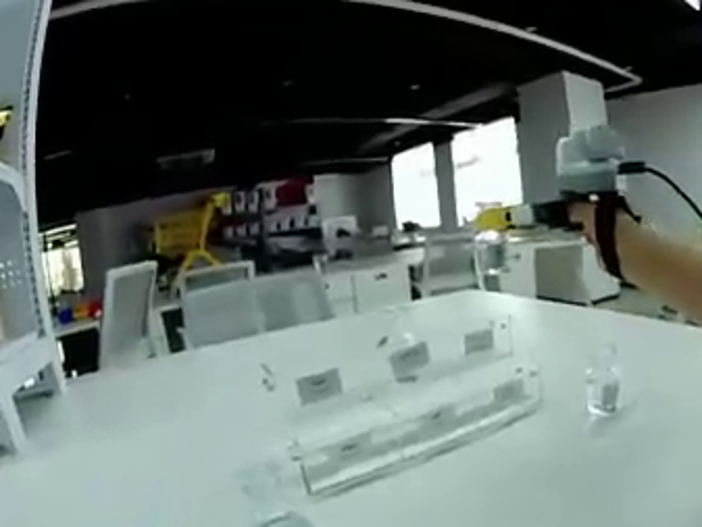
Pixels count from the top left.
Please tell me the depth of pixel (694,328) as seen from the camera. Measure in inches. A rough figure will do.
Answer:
29 in.
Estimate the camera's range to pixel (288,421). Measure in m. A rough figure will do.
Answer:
0.46 m.
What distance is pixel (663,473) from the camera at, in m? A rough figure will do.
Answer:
0.32 m.
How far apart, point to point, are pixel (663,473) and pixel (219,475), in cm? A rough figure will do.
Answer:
50 cm.
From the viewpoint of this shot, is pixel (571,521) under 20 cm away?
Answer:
No.
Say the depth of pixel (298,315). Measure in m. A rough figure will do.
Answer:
1.37 m.
